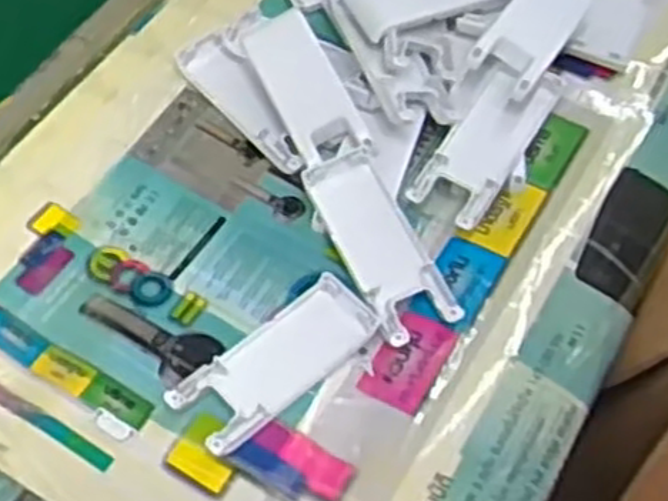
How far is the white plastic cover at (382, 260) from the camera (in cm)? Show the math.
Opposite edges: (350, 151), (449, 323)
Real size: about 10.0 cm
Apparent size = sqrt((449 - 350)^2 + (323 - 151)^2) = 198 px
Focal length: about 960 px
Distance from the camera = focal length * real size / apparent size = 960 * 10.0 / 198 = 48.5 cm
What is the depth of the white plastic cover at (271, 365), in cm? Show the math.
Opposite edges: (205, 443), (374, 313)
Real size: about 10.0 cm
Apparent size = sqrt((374 - 205)^2 + (443 - 313)^2) = 213 px
Distance from the camera = focal length * real size / apparent size = 960 * 10.0 / 213 = 45.1 cm
